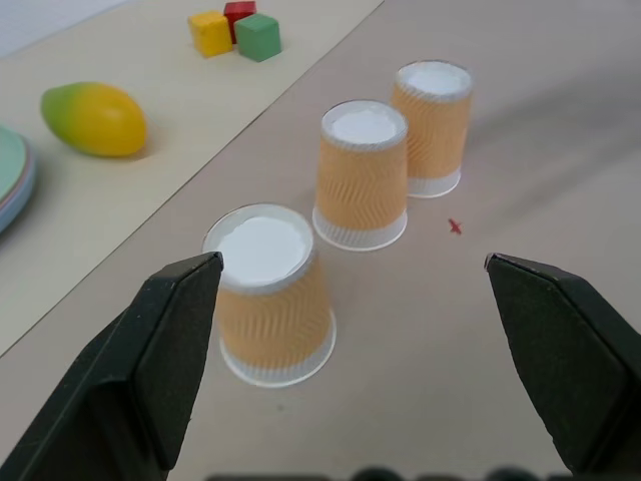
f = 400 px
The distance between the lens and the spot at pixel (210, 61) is 50 centimetres.
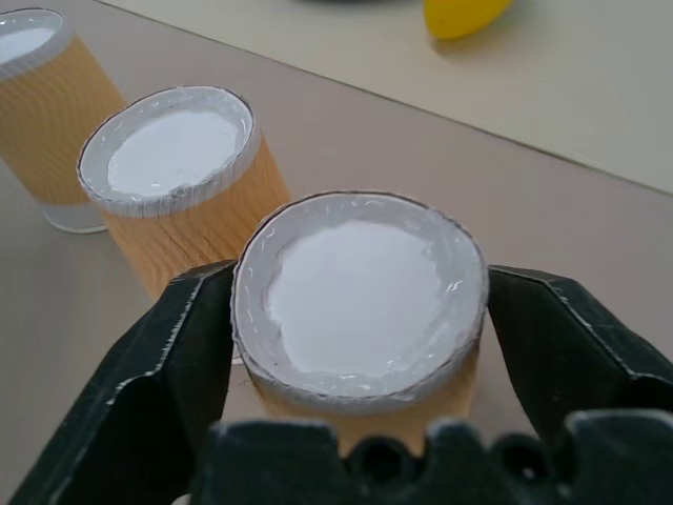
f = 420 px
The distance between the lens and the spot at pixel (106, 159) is 12 centimetres.
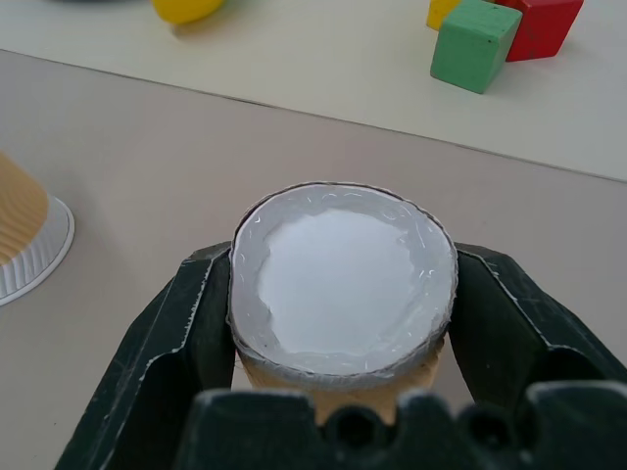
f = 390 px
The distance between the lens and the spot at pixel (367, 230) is 10 centimetres.
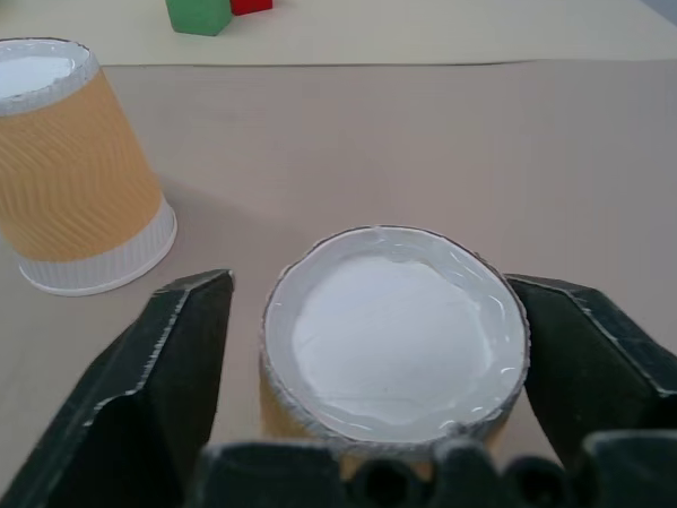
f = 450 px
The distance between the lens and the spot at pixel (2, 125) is 15 centimetres.
